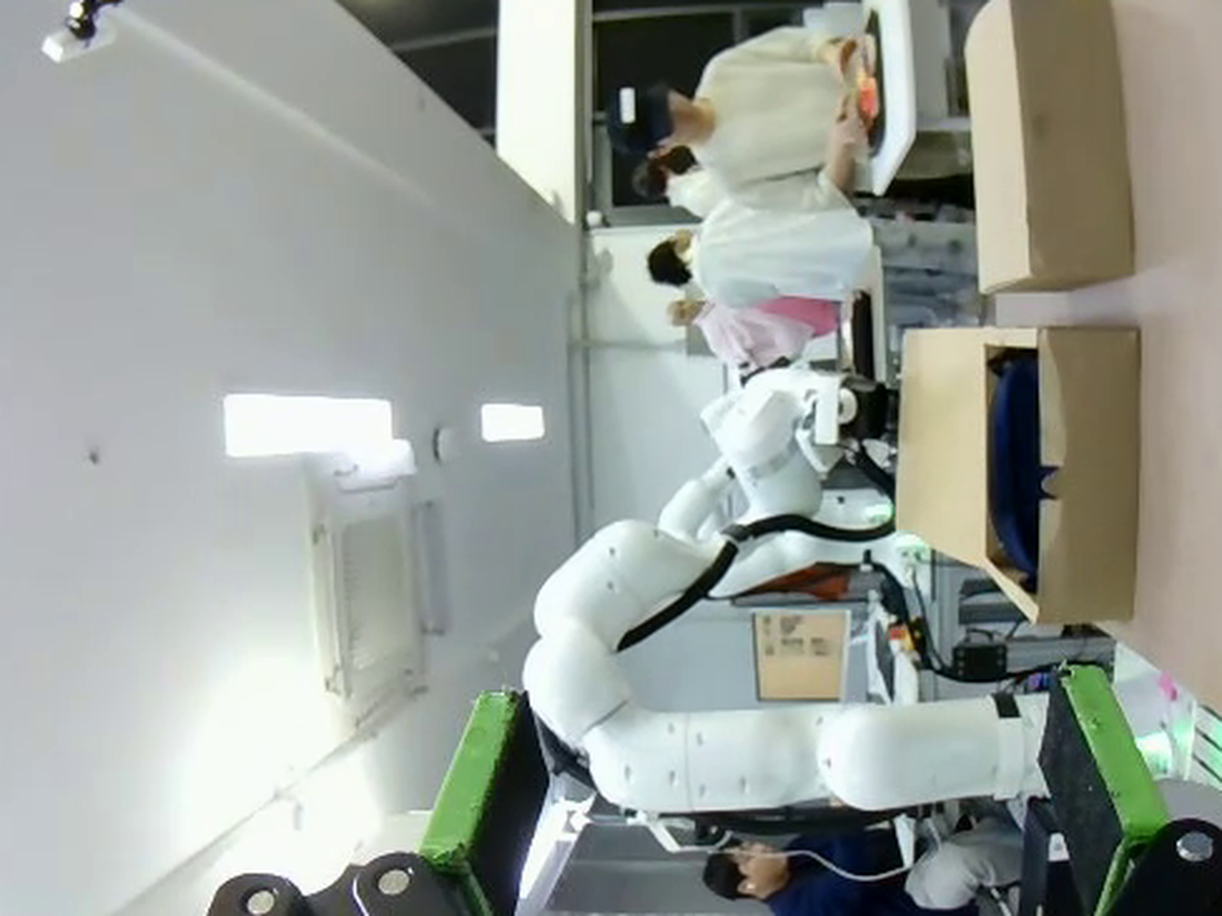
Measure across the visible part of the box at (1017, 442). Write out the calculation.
Real size ≈ 25.2 cm
Edge pixels: (1017, 330), (1017, 606)
Size in pixels = 606 - 330 = 276 px
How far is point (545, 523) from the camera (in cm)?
518.1
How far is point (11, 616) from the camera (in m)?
1.411
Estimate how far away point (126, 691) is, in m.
1.754
